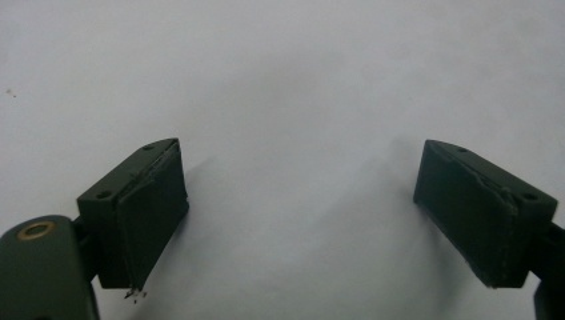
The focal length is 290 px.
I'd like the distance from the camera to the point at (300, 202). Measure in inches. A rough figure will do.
4 in
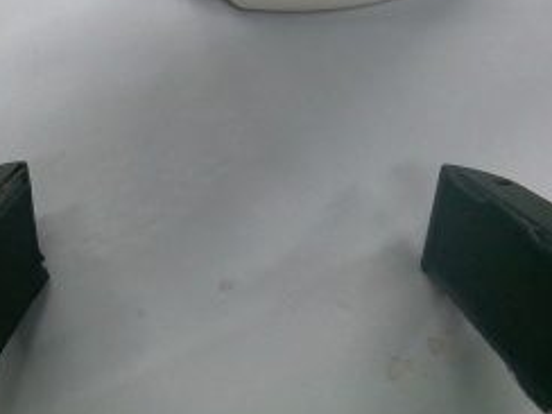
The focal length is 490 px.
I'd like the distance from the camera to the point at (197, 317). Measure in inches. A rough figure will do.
4 in
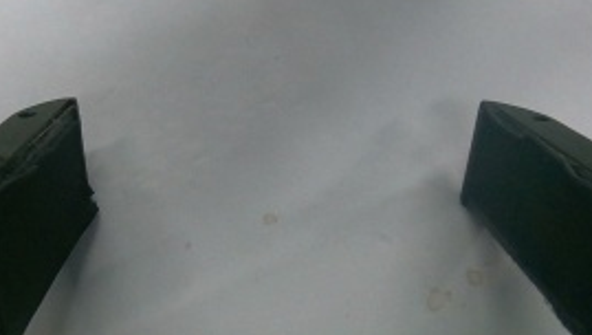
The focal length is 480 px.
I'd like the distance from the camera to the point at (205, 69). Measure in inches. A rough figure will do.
4 in
